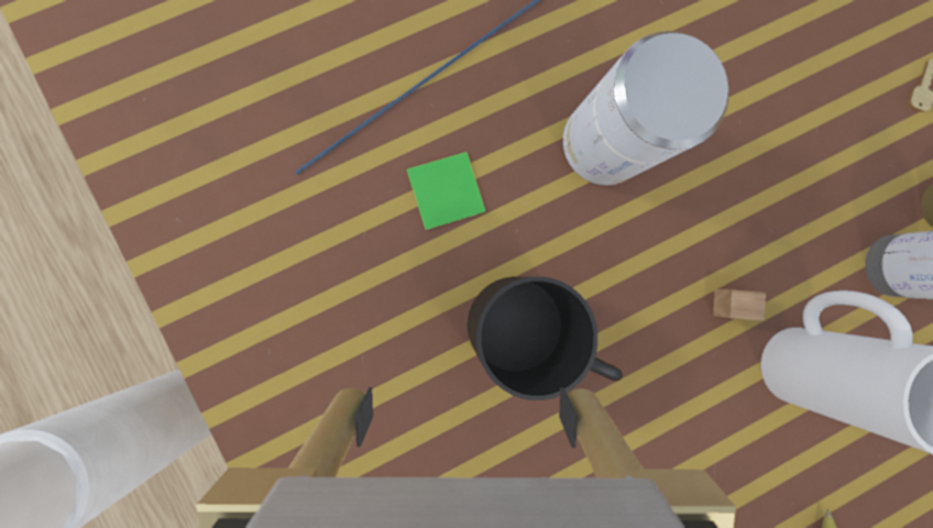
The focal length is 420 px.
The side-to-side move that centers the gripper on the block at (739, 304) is 23 cm right.
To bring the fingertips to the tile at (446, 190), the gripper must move 2 cm left, 9 cm up and 19 cm forward.
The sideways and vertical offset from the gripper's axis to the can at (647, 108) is 11 cm right and 14 cm up.
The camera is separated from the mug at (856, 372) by 29 cm.
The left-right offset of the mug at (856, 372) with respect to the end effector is 27 cm right.
